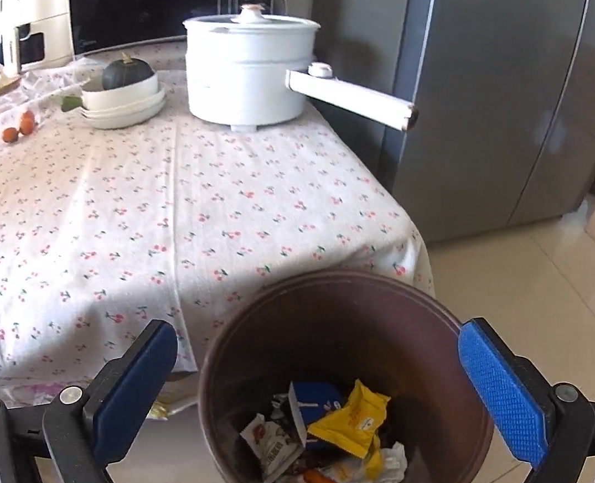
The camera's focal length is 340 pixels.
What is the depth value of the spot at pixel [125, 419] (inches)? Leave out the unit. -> 2.8
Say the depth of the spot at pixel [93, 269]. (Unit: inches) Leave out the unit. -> 11.3
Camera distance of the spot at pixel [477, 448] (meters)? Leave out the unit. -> 0.215
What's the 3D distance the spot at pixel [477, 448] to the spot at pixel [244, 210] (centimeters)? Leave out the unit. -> 33.2
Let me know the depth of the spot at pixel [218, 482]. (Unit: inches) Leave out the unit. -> 16.1
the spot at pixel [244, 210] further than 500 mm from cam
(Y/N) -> N.
